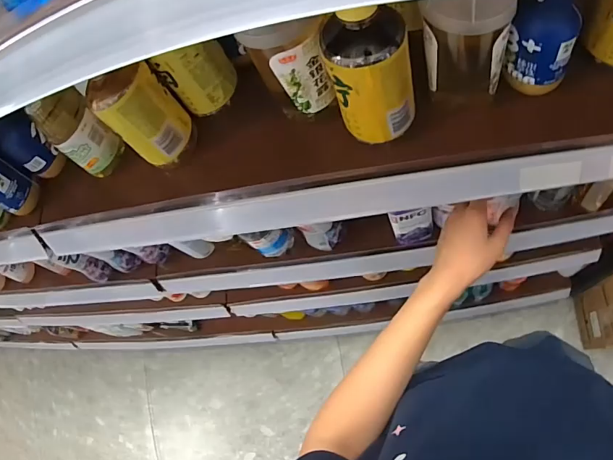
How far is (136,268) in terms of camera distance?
2.710 ft

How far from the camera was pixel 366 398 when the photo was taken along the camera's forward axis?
38.7cm

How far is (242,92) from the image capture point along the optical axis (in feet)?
1.523

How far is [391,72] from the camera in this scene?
0.311 m

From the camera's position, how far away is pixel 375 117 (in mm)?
362

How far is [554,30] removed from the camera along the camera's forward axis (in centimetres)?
29.6

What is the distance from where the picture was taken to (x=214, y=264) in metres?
0.820

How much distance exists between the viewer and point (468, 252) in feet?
1.438

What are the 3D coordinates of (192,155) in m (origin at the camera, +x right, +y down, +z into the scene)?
(-0.134, -0.080, 0.493)

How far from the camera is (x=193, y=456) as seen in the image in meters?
1.606

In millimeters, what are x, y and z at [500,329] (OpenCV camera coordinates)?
(634, 350, 1370)

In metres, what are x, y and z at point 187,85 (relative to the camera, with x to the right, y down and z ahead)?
(-0.126, -0.137, 0.418)
